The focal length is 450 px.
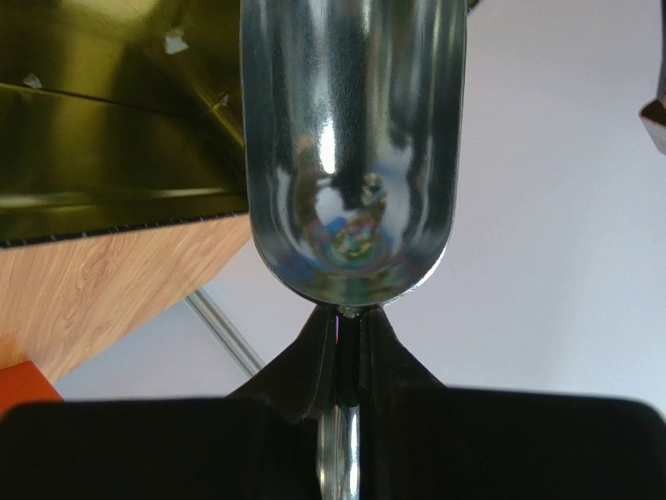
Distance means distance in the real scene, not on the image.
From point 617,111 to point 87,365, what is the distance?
2.655 ft

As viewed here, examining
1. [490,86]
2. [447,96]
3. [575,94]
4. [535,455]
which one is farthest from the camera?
[490,86]

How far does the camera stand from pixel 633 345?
49.0 centimetres

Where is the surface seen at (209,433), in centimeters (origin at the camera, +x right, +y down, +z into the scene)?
(-0.9, 1.3, 3.2)

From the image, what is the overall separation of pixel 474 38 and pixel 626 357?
1.289ft

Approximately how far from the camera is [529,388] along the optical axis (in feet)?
0.108

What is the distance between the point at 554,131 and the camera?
44.2cm

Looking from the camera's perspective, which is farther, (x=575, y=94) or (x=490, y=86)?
(x=490, y=86)

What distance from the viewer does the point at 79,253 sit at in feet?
0.989

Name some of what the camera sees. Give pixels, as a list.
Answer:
- scoop (350, 156)

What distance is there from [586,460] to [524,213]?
50.6cm

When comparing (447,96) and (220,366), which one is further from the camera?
(220,366)

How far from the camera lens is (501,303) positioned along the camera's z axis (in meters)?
0.555

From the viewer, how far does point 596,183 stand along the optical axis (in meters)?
0.442

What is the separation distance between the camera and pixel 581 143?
0.434m

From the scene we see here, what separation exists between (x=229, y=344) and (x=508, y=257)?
56.7 cm

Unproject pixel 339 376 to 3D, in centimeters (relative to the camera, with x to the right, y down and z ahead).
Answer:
(0.2, 2.9, 10.4)

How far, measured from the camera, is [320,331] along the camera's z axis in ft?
0.339
